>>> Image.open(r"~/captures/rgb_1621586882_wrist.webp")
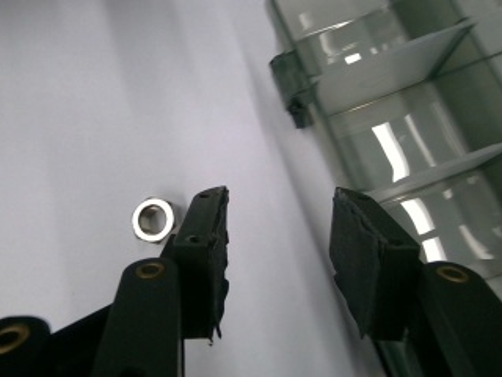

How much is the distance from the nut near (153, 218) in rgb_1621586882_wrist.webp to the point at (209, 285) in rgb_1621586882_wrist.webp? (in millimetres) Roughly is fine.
106mm
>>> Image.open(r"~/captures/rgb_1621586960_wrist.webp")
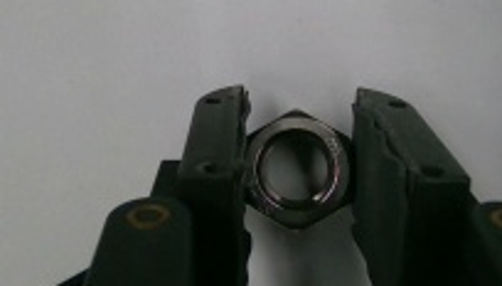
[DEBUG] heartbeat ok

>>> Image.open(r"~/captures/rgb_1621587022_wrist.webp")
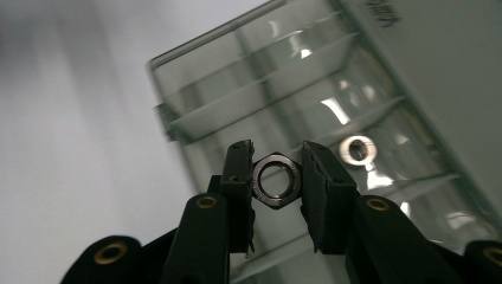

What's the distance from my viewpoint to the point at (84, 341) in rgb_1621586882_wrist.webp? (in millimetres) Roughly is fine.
61mm
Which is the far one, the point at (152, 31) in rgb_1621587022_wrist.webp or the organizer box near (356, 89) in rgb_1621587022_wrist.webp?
the point at (152, 31) in rgb_1621587022_wrist.webp
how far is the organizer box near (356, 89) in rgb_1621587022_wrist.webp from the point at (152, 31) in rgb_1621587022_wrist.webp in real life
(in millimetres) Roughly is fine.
183mm
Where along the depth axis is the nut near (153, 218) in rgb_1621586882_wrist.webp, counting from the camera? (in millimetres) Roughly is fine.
170mm
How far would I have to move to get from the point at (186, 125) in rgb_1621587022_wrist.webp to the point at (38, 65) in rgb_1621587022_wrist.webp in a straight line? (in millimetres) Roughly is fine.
186mm
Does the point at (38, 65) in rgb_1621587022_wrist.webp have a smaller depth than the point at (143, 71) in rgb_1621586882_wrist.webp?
no
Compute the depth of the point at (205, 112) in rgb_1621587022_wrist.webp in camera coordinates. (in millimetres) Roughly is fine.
163mm
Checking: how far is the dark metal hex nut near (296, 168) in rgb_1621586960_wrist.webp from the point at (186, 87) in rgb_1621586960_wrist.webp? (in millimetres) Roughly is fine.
30mm
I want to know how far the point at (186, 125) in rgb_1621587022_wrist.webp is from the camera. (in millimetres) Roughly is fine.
167mm
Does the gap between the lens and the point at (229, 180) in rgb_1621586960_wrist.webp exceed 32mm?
yes
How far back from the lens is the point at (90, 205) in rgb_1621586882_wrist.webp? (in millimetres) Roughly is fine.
179mm
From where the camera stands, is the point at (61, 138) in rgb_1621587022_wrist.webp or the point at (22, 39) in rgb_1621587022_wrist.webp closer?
the point at (61, 138) in rgb_1621587022_wrist.webp
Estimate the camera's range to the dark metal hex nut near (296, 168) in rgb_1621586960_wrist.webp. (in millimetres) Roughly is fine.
112mm
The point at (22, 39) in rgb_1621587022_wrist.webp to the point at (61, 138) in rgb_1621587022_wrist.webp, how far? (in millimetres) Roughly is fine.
122mm
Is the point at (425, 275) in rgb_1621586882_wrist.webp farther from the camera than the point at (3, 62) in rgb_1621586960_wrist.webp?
no
